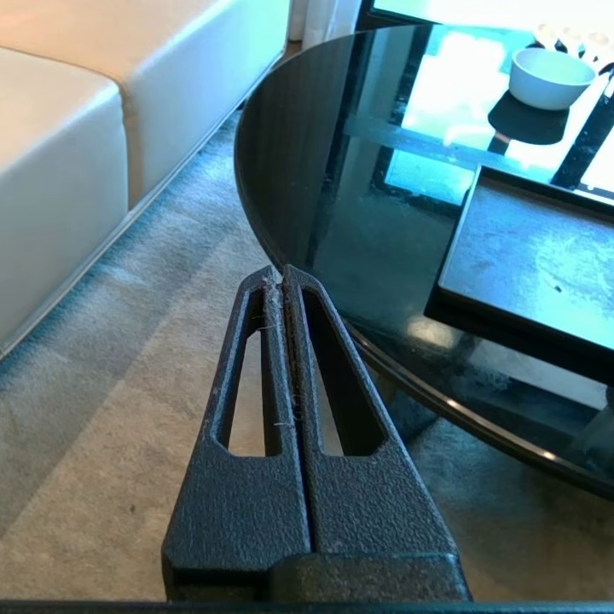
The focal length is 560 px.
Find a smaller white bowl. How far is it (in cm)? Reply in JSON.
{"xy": [549, 76], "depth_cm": 85.3}
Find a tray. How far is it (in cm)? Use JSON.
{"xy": [589, 290], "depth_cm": 55.2}
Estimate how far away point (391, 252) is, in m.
0.585
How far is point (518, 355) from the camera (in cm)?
50.0
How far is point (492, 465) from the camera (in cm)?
89.9
